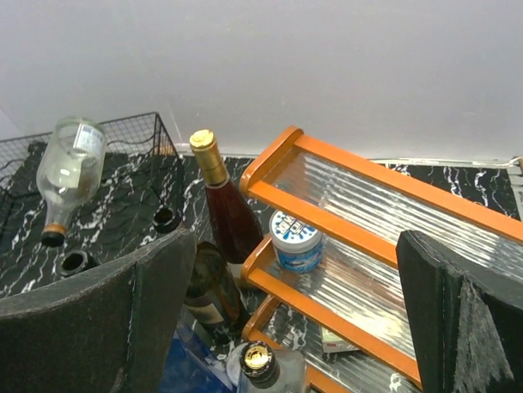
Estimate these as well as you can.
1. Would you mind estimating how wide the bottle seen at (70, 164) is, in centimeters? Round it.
It measures about 10 centimeters.
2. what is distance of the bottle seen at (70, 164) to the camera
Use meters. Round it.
Its depth is about 0.62 meters.
